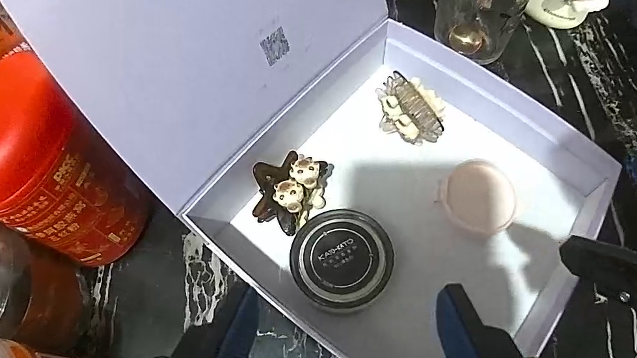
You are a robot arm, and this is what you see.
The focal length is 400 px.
A vertical line sweeps across the photo from right to left. Which does it reach last, the red-labelled jar @ <27, 158> or the round black KATO setting-powder jar @ <341, 255>?
A: the round black KATO setting-powder jar
B: the red-labelled jar
B
In this frame rotated by 180 degrees, is the round black KATO setting-powder jar @ <341, 255> to the left or right of the red-labelled jar @ <27, 158>?
A: left
B: right
A
Sweeping a ruler's edge bottom-to-top across the picture, which object does it meet first, the red-labelled jar @ <27, 158> or the round black KATO setting-powder jar @ <341, 255>?
A: the round black KATO setting-powder jar
B: the red-labelled jar
A
